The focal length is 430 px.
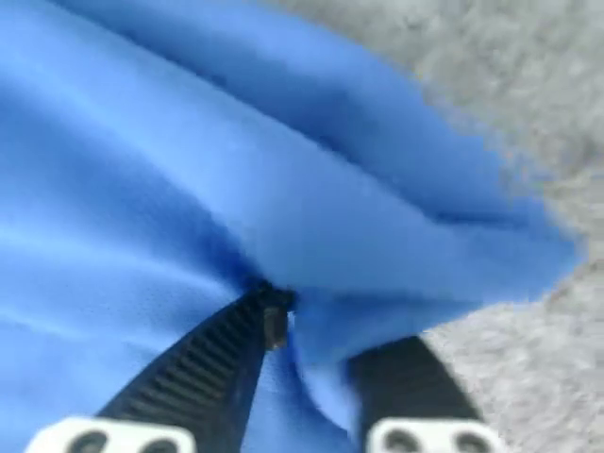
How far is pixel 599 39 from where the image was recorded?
0.283ft

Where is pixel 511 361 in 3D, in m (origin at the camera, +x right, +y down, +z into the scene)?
(0.071, 0.046, 0.143)

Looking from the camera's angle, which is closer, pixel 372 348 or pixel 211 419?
pixel 211 419

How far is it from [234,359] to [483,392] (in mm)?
102

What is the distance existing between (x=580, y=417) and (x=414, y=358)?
10.8 cm

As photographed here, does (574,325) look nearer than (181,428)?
No

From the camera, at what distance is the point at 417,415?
3.14 inches

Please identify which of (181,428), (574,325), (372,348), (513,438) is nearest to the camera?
(181,428)

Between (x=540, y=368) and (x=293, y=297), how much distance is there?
8.9 cm

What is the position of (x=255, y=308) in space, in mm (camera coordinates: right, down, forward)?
(-12, 24, 118)

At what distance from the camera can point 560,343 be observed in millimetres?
137

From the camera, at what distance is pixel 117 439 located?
0.235ft

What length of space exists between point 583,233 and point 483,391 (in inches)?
2.75

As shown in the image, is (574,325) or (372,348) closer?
(372,348)

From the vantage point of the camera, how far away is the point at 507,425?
16.4 centimetres

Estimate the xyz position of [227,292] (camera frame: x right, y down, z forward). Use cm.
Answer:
(-2.2, 2.2, 13.5)

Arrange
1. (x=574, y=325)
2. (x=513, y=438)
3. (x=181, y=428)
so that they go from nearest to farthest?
(x=181, y=428) < (x=574, y=325) < (x=513, y=438)

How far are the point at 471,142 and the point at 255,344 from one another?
7.3cm

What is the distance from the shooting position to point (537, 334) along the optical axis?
0.135 metres

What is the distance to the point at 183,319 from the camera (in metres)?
0.139

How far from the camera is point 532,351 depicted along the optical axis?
0.140m

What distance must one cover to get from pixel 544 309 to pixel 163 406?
0.110 meters

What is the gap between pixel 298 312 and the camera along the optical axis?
0.413ft
